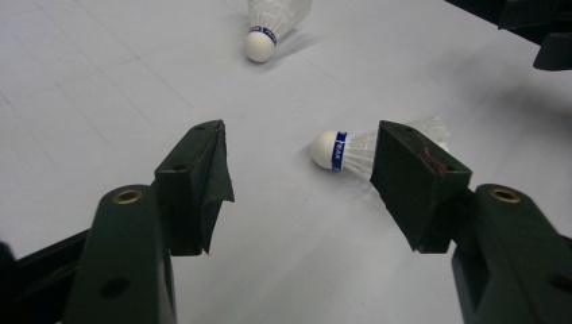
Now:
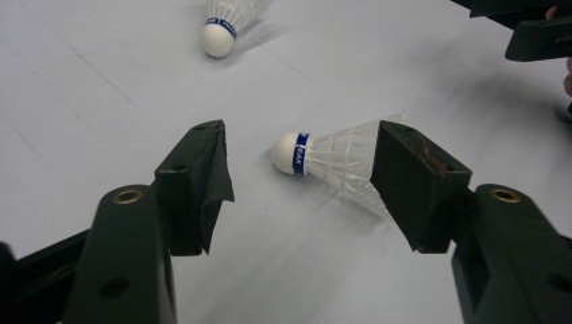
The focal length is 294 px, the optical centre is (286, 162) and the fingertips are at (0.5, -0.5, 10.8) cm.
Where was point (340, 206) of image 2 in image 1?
[372, 200]
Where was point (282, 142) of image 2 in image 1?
[322, 138]
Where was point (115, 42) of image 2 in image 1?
[167, 46]
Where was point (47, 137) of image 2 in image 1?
[113, 127]
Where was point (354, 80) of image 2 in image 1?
[384, 86]
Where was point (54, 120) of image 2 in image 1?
[118, 113]
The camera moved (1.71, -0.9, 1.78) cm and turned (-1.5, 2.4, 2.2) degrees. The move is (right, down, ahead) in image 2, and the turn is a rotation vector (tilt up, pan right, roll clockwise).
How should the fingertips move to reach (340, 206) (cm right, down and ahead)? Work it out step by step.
In image 1: (372, 200)
Lens distortion: small
Without the rotation = (372, 200) rotated by (1.5, -2.4, -2.2) degrees = (360, 189)
Disparity in x = 360 - 340 = 20 px
Pixels from centre = 360 - 286 = 74 px
Depth = (focal length * move right - pixels from centre * move ahead) / disparity = (294 * 1.71 - 74 * 1.78) / 20 = (502.74 - 131.72) / 20 = 371.02 / 20 = 18.6 cm
Right of the camera = (x - centre x) * depth / focal length = (340 - 286) * 18.6 / 294 = 3.4 cm
Down from the camera = (y - centre y) * depth / focal length = (206 - 162) * 18.6 / 294 = 2.8 cm
From the fingertips = (right, down, depth) - fingertips = (3.4, 2.8, 18.6) - (0.5, -0.5, 10.8) = (2.9, 3.3, 7.8) cm
Between the fingers? no
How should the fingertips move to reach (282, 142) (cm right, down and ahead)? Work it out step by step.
In image 1: (322, 138)
Lens distortion: small
Without the rotation = (322, 138) rotated by (1.5, -2.4, -2.2) degrees = (309, 129)
Disparity in x = 309 - 282 = 27 px
Pixels from centre = 309 - 286 = 23 px
Depth = (focal length * move right - pixels from centre * move ahead) / disparity = (294 * 1.71 - 23 * 1.78) / 27 = (502.74 - 40.94) / 27 = 461.8 / 27 = 17.1 cm
Right of the camera = (x - centre x) * depth / focal length = (282 - 286) * 17.1 / 294 = -0.2 cm
Down from the camera = (y - centre y) * depth / focal length = (142 - 162) * 17.1 / 294 = -1.2 cm
From the fingertips = (right, down, depth) - fingertips = (-0.2, -1.2, 17.1) - (0.5, -0.5, 10.8) = (-0.7, -0.7, 6.3) cm
Between the fingers? no
